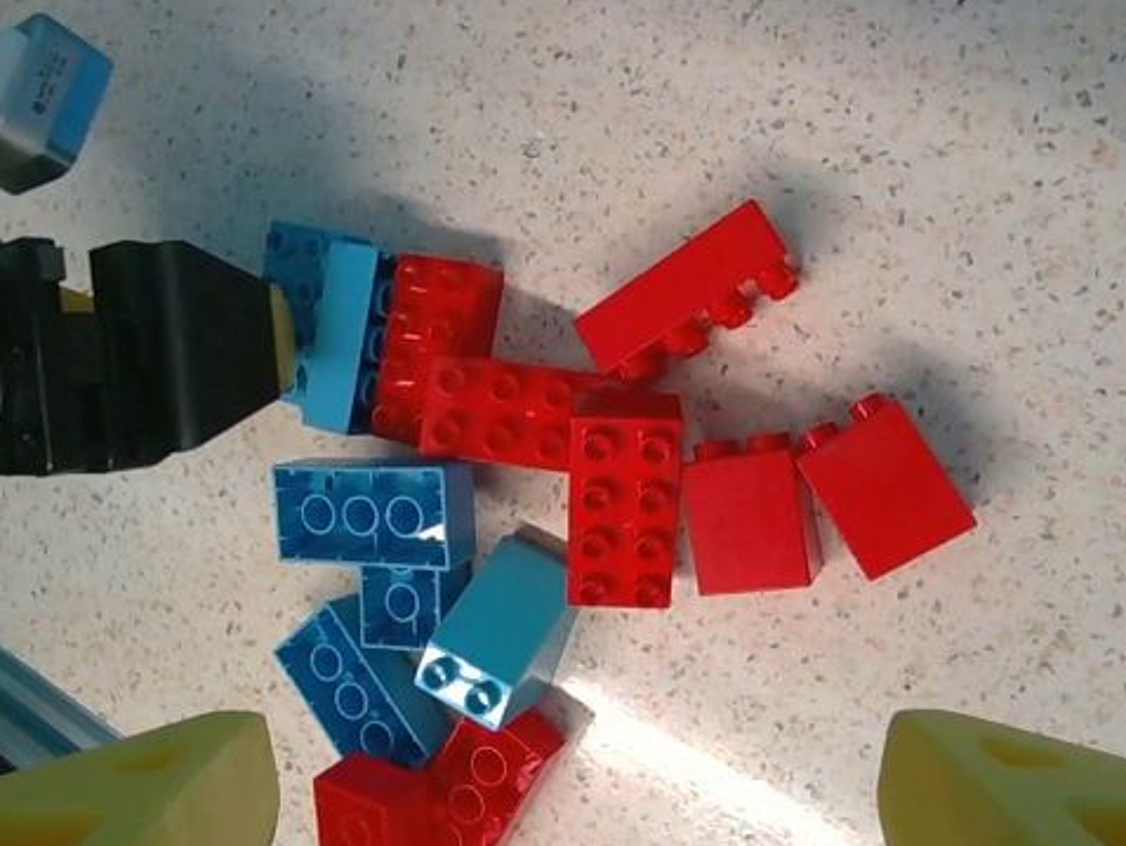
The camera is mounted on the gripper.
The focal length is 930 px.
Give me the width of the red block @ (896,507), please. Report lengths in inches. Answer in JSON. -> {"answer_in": 1.2}
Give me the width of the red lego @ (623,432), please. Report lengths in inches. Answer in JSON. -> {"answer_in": 1.2}
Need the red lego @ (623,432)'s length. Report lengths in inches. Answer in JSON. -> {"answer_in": 2.6}
